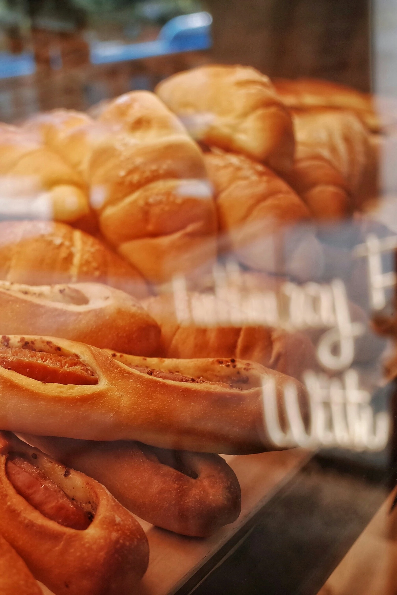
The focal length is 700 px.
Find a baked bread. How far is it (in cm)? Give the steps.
Pixel: (156, 482)
Edge pixels: (24, 437), (238, 509)
Apparent span = sqrt((238 - 24)^2 + (509 - 437)^2) = 226 px
Real span: about 14.0 cm
Depth = focal length * real span / apparent span = 700 * 14.0 / 226 = 43.4 cm
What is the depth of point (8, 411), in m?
0.419
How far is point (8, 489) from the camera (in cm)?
40.1
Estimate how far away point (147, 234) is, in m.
0.605
